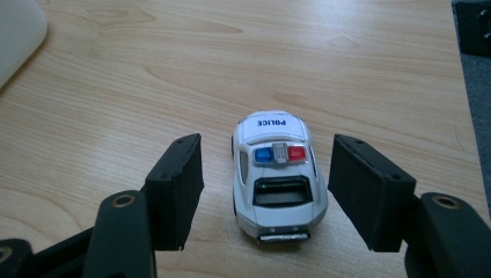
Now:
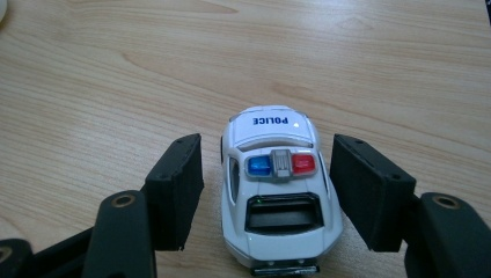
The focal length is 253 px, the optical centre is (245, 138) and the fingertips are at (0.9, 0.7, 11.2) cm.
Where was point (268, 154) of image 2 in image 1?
[270, 146]
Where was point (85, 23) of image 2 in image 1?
[112, 42]
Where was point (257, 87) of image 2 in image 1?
[260, 96]
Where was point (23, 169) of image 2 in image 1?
[68, 164]
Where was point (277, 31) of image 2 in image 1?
[276, 48]
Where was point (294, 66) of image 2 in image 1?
[291, 78]
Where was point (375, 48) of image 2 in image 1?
[360, 62]
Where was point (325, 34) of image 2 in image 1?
[318, 50]
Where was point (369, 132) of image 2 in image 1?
[354, 133]
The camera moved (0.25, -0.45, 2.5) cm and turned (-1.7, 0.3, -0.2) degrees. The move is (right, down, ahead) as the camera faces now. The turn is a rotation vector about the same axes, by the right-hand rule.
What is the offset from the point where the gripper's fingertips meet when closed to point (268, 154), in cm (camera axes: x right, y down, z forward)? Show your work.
Match in image 1: (270, 146)
Lens distortion: small
With the camera's turn undone = (270, 146) rotated by (1.7, -0.3, 0.2) degrees = (269, 139)
Parallax in y = 139 - 154 = -15 px
Pixels from centre = 139 - 138 = 1 px
Depth = (focal length * move down - pixels from centre * move ahead) / parallax = (253 * (-0.45) - 1 * 2.5) / (-15) = (-113.85 - 2.5) / (-15) = -116.35 / (-15) = 7.8 cm
Right of the camera = (x - centre x) * depth / focal length = (268 - 245) * 7.8 / 253 = 0.7 cm
Down from the camera = (y - centre y) * depth / focal length = (154 - 138) * 7.8 / 253 = 0.5 cm
From the fingertips = (right, down, depth) - fingertips = (0.7, 0.5, 7.8) - (0.9, 0.7, 11.2) = (-0.2, -0.2, -3.4) cm
Would the fingertips close on that exact spot? maybe
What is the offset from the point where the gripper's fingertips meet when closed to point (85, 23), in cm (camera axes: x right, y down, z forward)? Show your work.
Match in image 1: (112, 42)
Lens distortion: small
With the camera's turn undone = (112, 42) rotated by (1.7, -0.3, 0.2) degrees = (109, 33)
Parallax in x = 109 - 85 = 24 px
Pixels from centre = 109 - 245 = -136 px
Depth = (focal length * move right - pixels from centre * move ahead) / parallax = (253 * 0.25 - (-136) * 2.5) / 24 = (63.25 - (-340)) / 24 = 403.25 / 24 = 16.8 cm
Right of the camera: about -10.8 cm
Down from the camera: about -7.7 cm
From the fingertips = (right, down, depth) - fingertips = (-10.8, -7.7, 16.8) - (0.9, 0.7, 11.2) = (-11.7, -8.4, 5.6) cm
Would the fingertips close on that exact spot? no
